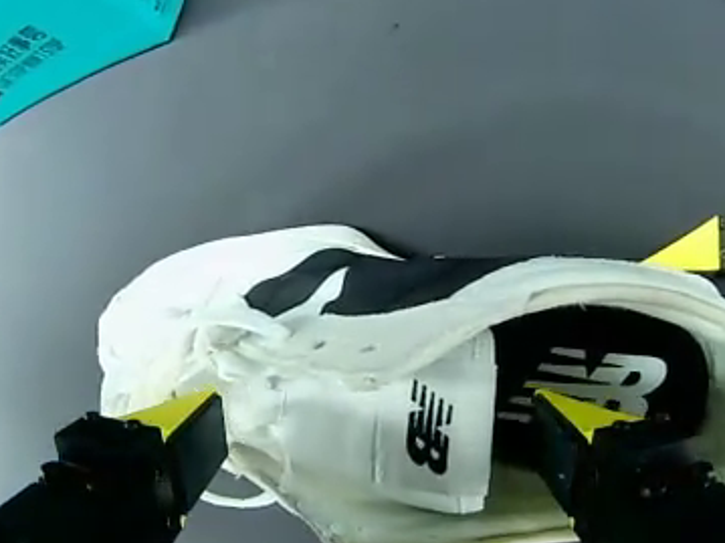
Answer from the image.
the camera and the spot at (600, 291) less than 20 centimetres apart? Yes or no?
yes

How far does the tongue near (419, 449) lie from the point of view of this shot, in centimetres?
about 10.1 centimetres

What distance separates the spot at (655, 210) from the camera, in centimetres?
about 15.7 centimetres

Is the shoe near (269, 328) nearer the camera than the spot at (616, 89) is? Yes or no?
yes

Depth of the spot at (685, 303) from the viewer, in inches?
about 3.6 inches

